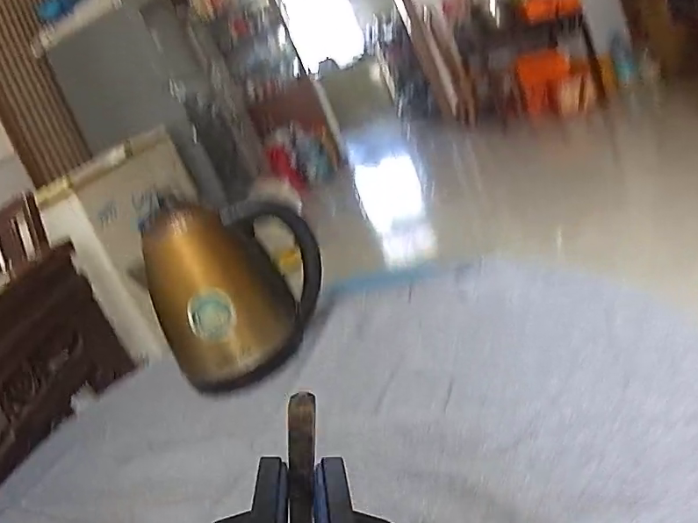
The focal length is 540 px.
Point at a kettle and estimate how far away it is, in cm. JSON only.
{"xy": [233, 319], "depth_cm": 60.8}
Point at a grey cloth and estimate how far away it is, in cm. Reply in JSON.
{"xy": [570, 442], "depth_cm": 36.6}
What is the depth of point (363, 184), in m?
3.487
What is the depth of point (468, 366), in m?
0.500
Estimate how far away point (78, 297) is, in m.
0.984
